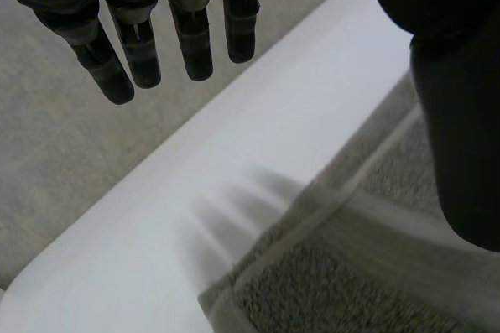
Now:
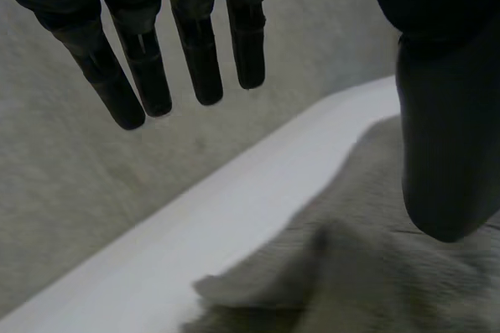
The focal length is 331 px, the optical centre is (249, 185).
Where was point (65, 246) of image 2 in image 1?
[190, 84]
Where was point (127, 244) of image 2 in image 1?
[257, 75]
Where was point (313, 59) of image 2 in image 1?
out of view
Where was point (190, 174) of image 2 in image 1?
[304, 0]
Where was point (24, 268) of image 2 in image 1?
[159, 108]
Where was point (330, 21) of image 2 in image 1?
out of view
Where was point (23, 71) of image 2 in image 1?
out of view
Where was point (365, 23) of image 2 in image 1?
out of view
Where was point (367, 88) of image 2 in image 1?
out of view
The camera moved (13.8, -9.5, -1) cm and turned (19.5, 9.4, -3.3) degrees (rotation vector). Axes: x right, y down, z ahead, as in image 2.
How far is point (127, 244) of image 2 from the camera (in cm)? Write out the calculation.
Same point in image 1: (257, 75)
Lens distortion: small
Corrected for the turn = (257, 75) rotated by (-19.5, -9.4, 3.3) degrees = (206, 190)
Disparity in x = 206 - 127 = 79 px
Pixels from centre = 206 - 249 = -43 px
Depth = (focal length · move right - pixels from centre · move ahead) / disparity = (331 · 13.8 - (-43) · (-1)) / 79 = (4567.8 - 43) / 79 = 4524.8 / 79 = 57.3 cm
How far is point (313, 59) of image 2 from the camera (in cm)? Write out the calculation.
Same point in image 1: out of view, so can't triangulate
Estimated depth ≈ 95.5 cm
